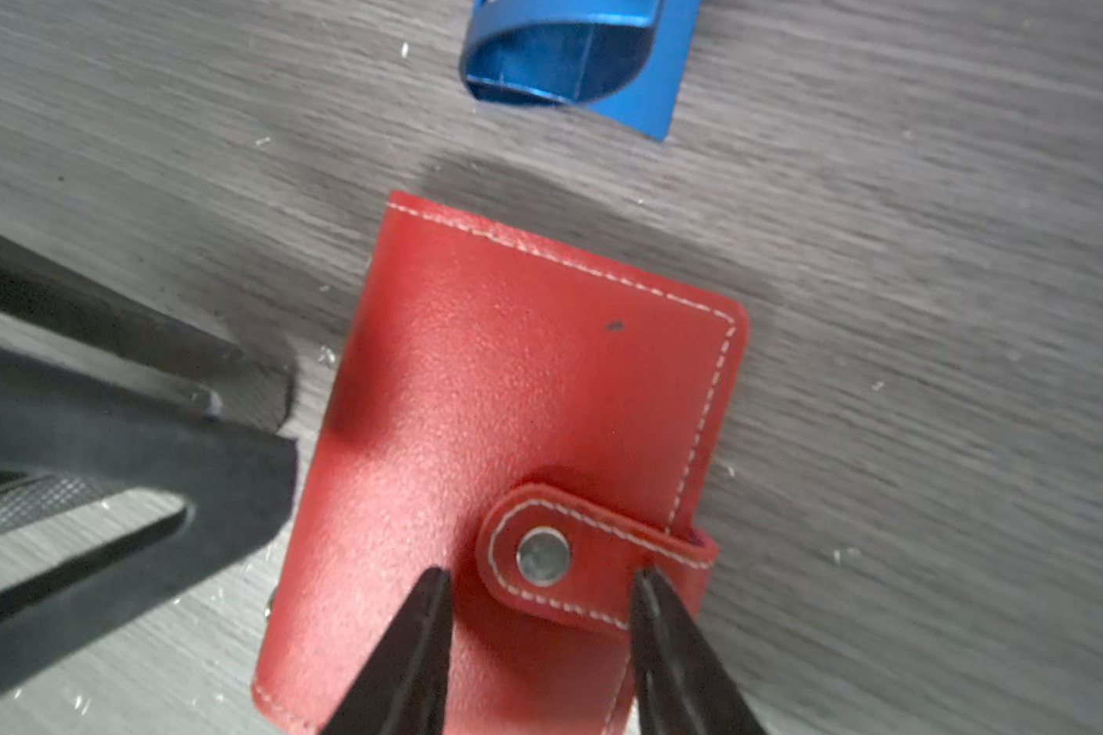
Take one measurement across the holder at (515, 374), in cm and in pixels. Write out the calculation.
Actual size ~ 7.6 cm
Edges: (315, 453), (711, 568)
Apparent size = sqrt((711 - 315)**2 + (568 - 453)**2) = 412 px
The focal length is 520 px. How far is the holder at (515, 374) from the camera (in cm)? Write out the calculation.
Distance = focal length * actual size / apparent size = 520 * 7.6 / 412 = 9.6 cm
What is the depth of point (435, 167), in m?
0.119
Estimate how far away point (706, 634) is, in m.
0.104
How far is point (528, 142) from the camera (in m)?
0.115
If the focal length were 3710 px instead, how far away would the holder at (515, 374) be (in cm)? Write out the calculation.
Distance = focal length * actual size / apparent size = 3710 * 7.6 / 412 = 68.4 cm
